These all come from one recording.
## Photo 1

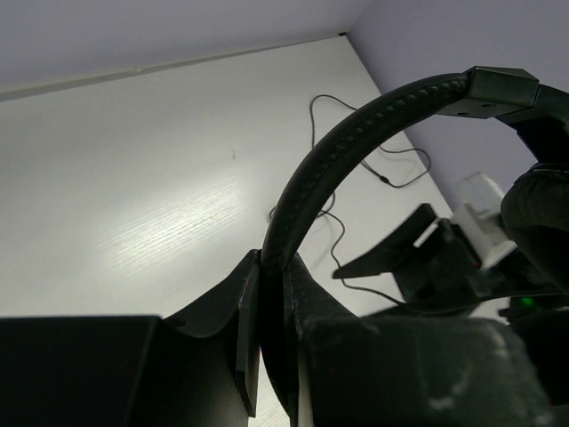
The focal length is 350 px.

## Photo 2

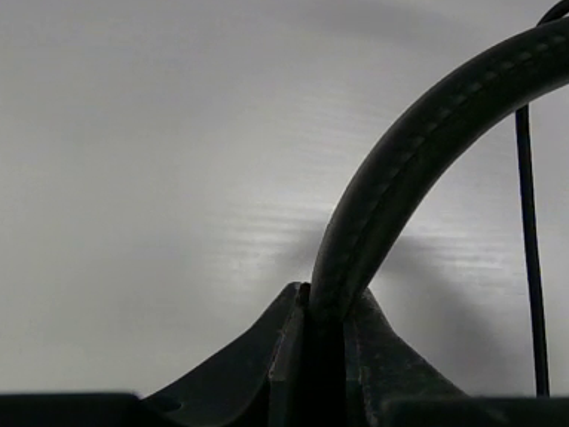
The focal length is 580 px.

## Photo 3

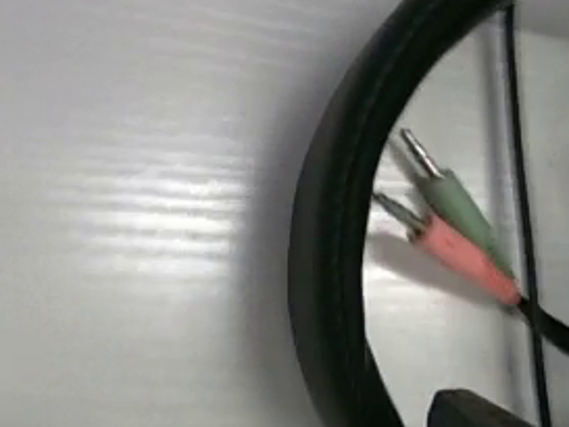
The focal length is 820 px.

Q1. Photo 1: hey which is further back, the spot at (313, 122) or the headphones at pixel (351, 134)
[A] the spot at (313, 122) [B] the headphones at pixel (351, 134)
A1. A

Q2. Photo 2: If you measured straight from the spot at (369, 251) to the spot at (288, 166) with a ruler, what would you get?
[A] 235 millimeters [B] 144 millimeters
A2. B

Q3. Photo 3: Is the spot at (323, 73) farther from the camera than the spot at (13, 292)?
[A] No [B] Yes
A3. B

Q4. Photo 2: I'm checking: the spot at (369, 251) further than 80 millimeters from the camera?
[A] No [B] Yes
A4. B

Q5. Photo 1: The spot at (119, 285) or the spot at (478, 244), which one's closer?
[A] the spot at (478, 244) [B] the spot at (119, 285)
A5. A

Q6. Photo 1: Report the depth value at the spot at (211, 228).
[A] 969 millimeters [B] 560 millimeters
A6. B

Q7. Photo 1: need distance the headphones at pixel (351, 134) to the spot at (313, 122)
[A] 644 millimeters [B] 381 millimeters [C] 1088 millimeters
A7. A

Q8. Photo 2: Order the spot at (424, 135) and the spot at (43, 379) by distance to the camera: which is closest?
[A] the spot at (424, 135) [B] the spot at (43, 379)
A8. A

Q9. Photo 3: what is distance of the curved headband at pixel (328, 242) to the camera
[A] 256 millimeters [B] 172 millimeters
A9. B

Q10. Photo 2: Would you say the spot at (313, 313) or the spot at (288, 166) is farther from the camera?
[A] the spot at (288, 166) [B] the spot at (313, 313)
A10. A

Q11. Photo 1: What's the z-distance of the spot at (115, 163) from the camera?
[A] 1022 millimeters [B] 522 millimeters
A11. B

